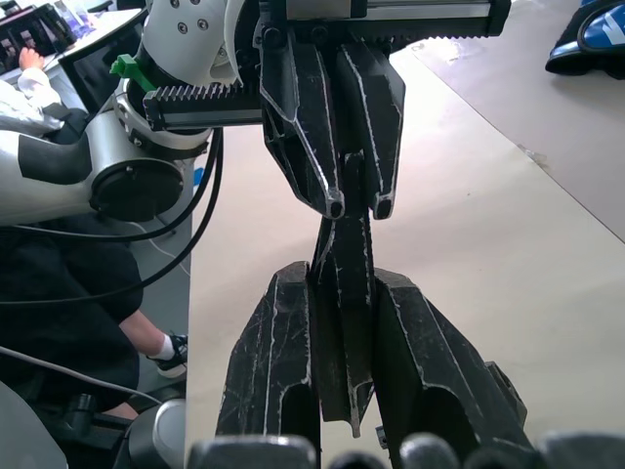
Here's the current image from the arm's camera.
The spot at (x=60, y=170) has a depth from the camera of 10.5 inches.
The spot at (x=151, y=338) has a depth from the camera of 40.8 inches.
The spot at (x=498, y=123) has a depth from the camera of 17.5 inches.
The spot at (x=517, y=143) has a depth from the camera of 16.4 inches.
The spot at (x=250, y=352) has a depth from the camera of 2.5 inches.
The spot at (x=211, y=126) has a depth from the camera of 5.3 inches.
